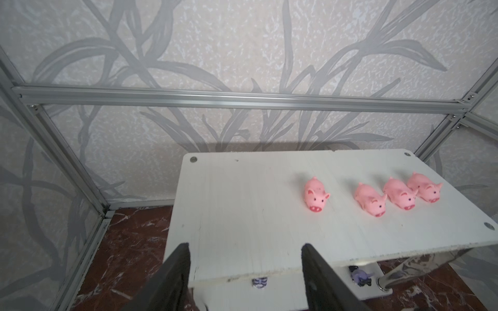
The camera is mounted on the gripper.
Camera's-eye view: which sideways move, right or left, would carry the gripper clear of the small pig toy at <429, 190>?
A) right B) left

B)

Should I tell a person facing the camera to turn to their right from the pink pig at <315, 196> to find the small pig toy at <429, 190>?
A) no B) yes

A)

